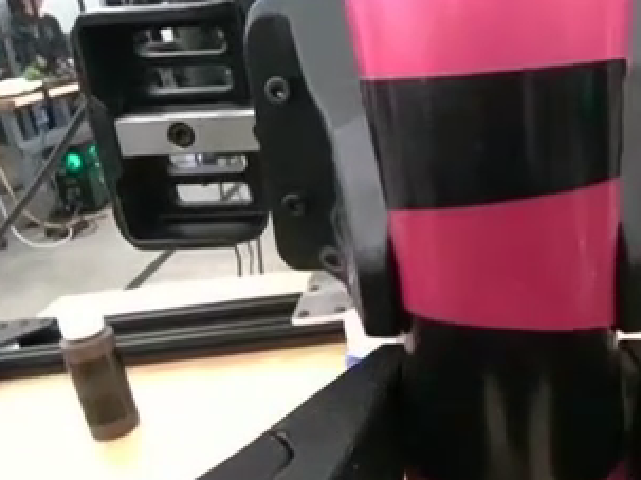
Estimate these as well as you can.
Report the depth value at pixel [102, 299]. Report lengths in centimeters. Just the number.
76.3
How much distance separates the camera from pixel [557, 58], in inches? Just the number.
2.9
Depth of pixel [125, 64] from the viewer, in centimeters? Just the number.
16.9
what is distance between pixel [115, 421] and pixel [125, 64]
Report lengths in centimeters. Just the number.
39.1
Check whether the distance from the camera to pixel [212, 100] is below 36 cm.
Yes
